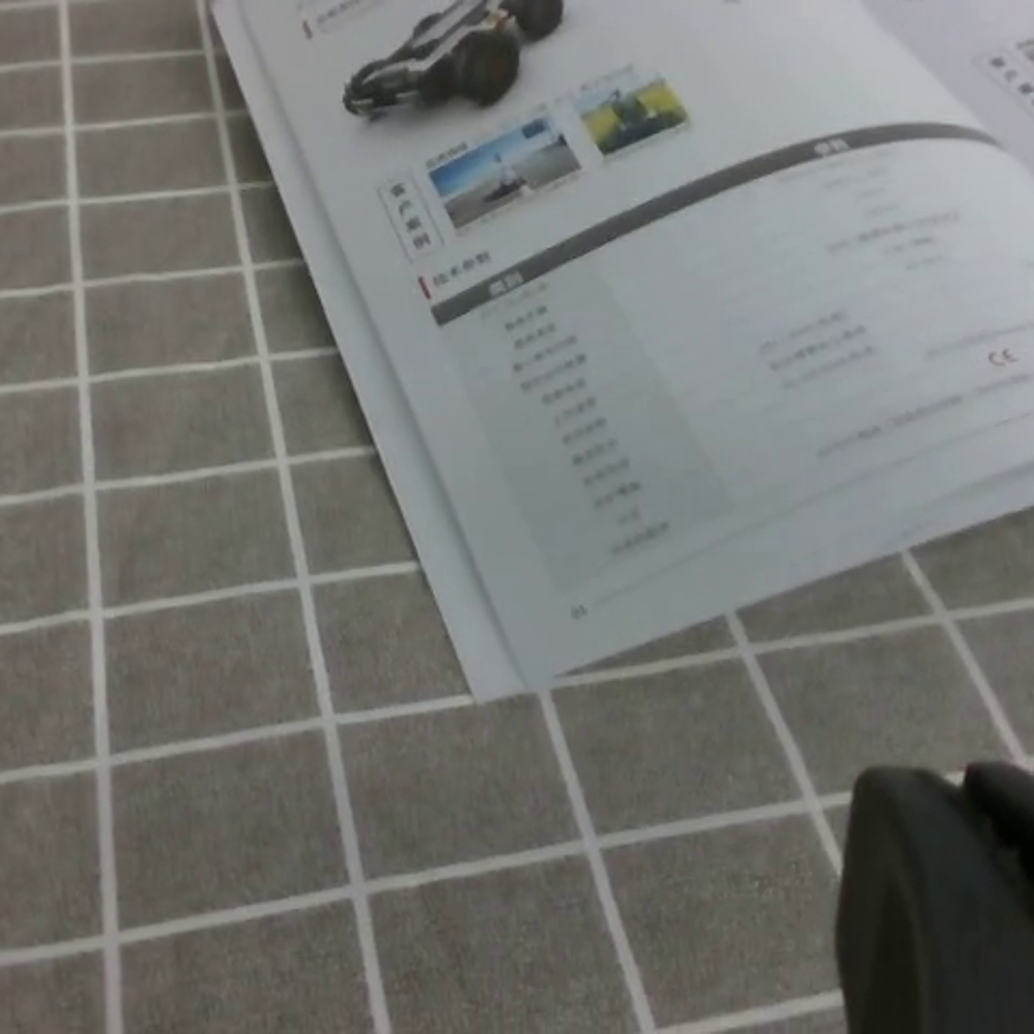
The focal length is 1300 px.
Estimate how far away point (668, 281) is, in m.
0.331
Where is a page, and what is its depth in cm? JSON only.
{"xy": [718, 296], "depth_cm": 32.5}
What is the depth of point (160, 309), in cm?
35.8
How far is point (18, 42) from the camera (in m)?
0.444
